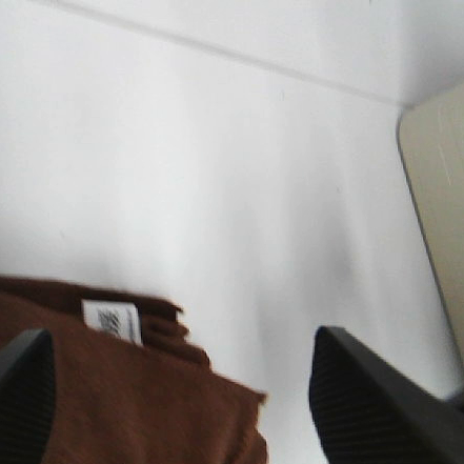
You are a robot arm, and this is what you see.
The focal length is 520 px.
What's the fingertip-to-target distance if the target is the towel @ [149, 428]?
119 mm from the fingertips.
